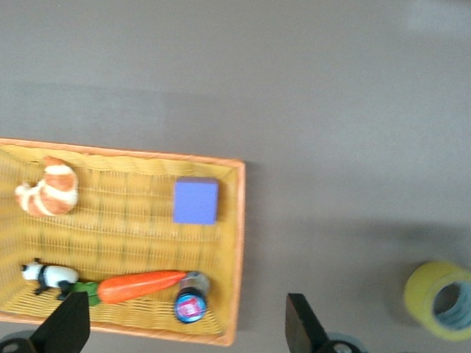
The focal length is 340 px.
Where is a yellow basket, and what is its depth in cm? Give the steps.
Position in the image: (120, 230)
Edge pixels: (98, 330), (114, 149)
Apparent size = sqrt((114 - 98)^2 + (330 - 149)^2) = 182 px
Real size ≈ 27.8 cm
Distance from the camera = focal length * real size / apparent size = 340 * 27.8 / 182 = 51.9 cm
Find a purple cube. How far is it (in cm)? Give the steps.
Position in the image: (194, 208)
Edge pixels: (194, 224), (196, 178)
Apparent size = sqrt((196 - 194)^2 + (224 - 178)^2) = 46 px
Real size ≈ 6.5 cm
Distance from the camera = focal length * real size / apparent size = 340 * 6.5 / 46 = 48.0 cm
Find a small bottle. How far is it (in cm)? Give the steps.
Position in the image: (191, 305)
Edge pixels: (177, 295), (205, 299)
Apparent size = sqrt((205 - 177)^2 + (299 - 295)^2) = 28 px
Real size ≈ 3.9 cm
Distance from the camera = focal length * real size / apparent size = 340 * 3.9 / 28 = 47.4 cm
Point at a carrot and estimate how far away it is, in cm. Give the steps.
Position in the image: (120, 288)
Edge pixels: (97, 295), (180, 271)
Apparent size = sqrt((180 - 97)^2 + (295 - 271)^2) = 86 px
Real size ≈ 13.5 cm
Distance from the camera = focal length * real size / apparent size = 340 * 13.5 / 86 = 53.4 cm
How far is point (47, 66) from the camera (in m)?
0.528
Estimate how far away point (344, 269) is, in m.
0.551
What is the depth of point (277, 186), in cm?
53.8
